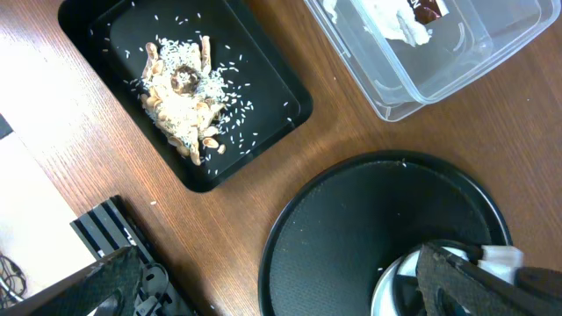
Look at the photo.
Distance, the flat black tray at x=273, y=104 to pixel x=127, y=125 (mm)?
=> ~193 millimeters
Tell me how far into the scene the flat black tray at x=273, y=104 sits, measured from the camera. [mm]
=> The flat black tray at x=273, y=104 sits about 381 millimeters away.
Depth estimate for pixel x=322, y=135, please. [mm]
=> Maybe 392 millimeters.
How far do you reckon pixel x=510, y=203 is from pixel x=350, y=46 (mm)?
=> They're about 332 millimeters apart.
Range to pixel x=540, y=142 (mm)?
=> The depth is 417 millimeters.
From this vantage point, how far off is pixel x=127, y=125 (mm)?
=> Around 371 millimeters.
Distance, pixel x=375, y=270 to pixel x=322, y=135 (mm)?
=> I get 209 millimeters.
